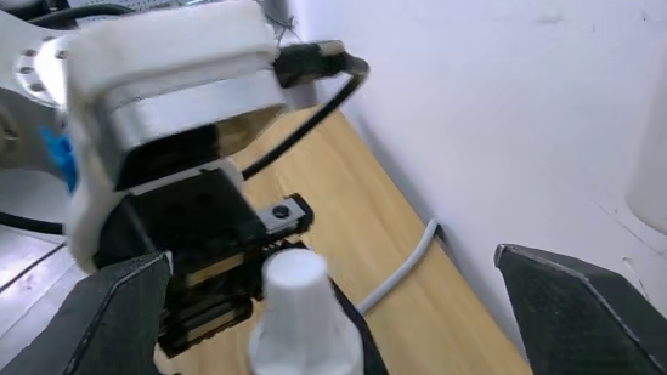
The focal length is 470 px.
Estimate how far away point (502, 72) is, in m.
0.291
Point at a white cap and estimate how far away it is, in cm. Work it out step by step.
Position in the image: (307, 345)
Opposite edges: (250, 347), (361, 347)
Apparent size = 361 - 250 = 111 px
True size ≈ 2.5 cm
Depth = focal length · true size / apparent size = 470 · 2.5 / 111 = 10.6 cm
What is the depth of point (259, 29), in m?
0.106
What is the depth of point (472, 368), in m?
0.303
